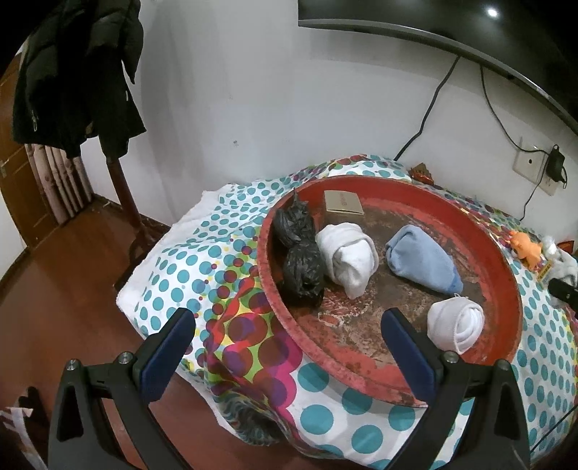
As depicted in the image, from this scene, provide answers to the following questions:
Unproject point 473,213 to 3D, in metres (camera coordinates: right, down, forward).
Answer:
(0.378, -0.065, 0.332)

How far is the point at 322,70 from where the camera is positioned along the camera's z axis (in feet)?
1.231

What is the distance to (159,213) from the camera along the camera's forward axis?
1087mm

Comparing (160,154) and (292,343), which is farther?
(160,154)

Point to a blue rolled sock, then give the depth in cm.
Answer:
(421, 259), 20.2 cm

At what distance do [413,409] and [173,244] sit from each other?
1.664 feet

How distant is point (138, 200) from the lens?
1.138 metres

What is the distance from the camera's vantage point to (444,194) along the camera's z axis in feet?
1.244

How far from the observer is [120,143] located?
0.465 metres

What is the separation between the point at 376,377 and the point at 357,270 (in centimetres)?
9.0

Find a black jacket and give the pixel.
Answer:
[75,72]

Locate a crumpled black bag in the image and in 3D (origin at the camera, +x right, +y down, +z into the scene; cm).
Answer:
(297,253), at (0.8, 0.7, 18.1)

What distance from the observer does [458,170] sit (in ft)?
1.208

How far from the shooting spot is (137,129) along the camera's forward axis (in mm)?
566

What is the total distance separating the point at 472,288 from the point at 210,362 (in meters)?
0.308

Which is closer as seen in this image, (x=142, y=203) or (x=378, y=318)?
(x=378, y=318)

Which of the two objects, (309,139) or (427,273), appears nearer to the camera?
(427,273)

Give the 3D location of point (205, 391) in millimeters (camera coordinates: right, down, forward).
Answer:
(-220, 391, 469)

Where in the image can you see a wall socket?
(531, 162)

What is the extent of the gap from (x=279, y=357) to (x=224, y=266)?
23.9 centimetres

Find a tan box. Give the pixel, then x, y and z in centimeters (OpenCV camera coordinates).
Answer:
(343,204), at (6.4, -4.7, 24.6)

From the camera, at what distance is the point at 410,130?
14.86 inches

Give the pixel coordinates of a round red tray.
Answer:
[480, 231]
